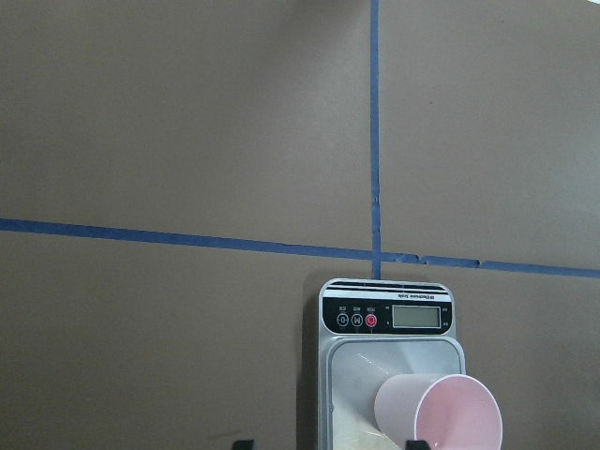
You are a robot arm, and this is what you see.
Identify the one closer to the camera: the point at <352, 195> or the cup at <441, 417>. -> The cup at <441, 417>
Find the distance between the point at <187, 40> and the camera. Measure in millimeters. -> 437 mm
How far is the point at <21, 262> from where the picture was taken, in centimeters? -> 36.0 cm
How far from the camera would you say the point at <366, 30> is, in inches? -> 19.8 in
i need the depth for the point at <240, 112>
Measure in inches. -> 17.3 in
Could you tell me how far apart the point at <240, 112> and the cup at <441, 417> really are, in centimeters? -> 34.3 cm
